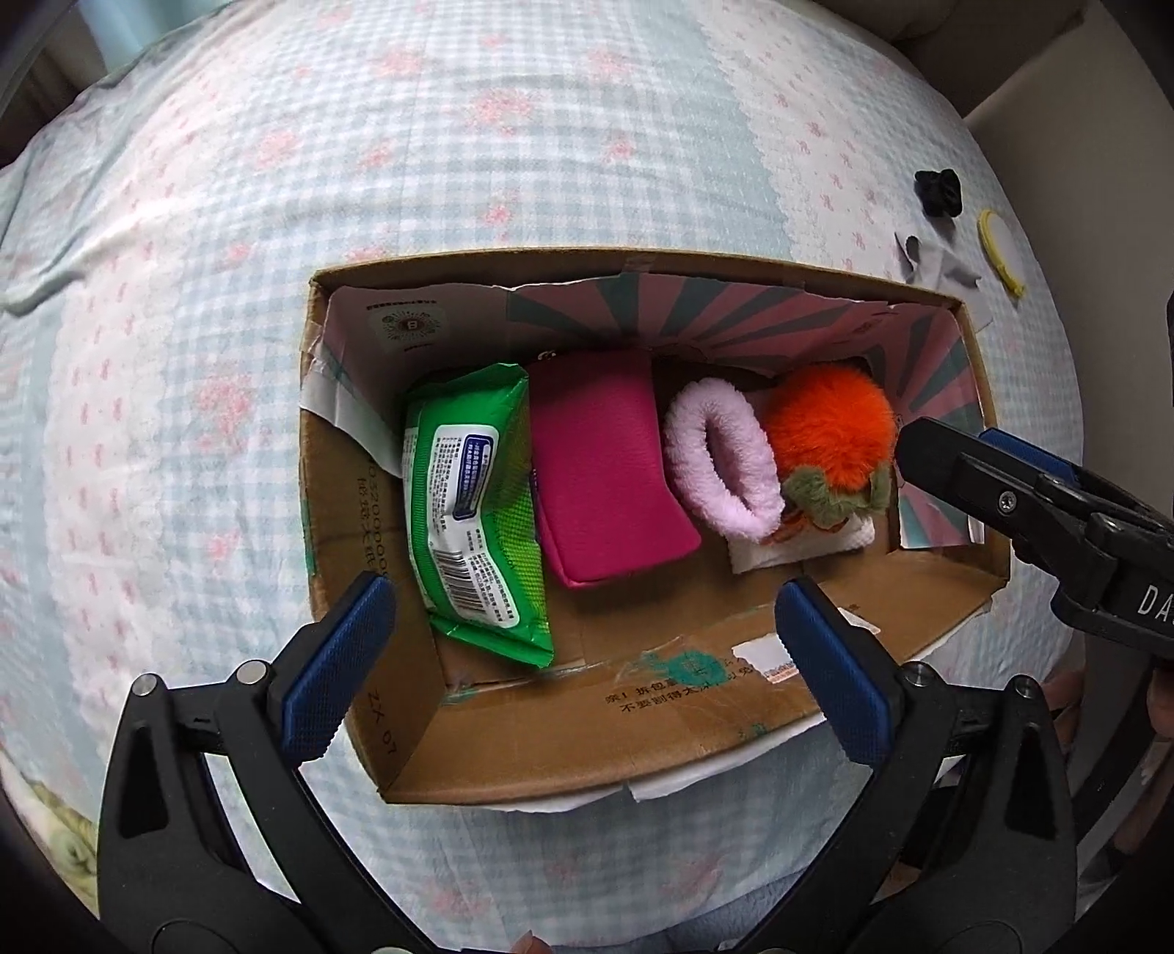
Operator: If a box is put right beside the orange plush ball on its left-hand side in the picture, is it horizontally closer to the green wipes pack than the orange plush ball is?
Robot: Yes.
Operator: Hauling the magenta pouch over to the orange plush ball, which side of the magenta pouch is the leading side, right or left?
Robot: Right.
